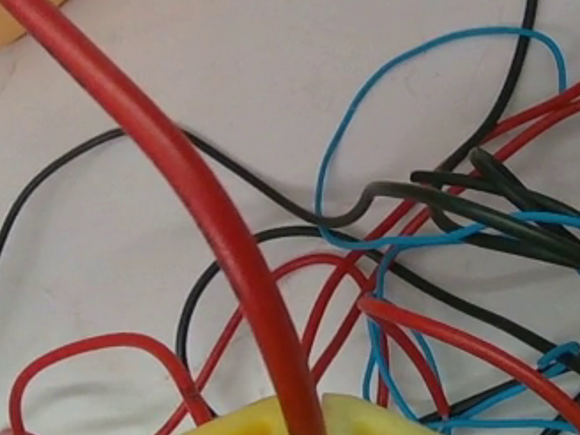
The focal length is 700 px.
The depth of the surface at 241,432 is 8.2 centimeters.
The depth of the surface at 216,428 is 8.3 centimeters.
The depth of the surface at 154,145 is 6.0 centimeters.
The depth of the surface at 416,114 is 21.0 centimeters.
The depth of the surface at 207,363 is 22.1 centimeters.
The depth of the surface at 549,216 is 15.2 centimeters.
